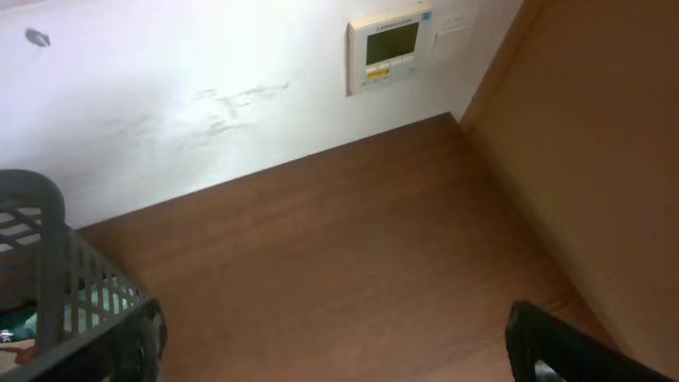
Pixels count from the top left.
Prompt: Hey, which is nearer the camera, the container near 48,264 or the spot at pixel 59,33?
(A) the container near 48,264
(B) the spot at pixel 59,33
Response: (A) the container near 48,264

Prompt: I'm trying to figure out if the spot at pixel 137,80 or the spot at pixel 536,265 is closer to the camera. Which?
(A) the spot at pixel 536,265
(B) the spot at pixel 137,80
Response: (B) the spot at pixel 137,80

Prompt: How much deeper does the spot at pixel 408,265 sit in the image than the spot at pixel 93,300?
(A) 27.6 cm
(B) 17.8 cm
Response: (B) 17.8 cm

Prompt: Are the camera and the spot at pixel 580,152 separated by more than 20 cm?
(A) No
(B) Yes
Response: (B) Yes

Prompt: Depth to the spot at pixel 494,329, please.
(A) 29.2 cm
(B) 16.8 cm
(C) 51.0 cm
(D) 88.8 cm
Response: (C) 51.0 cm

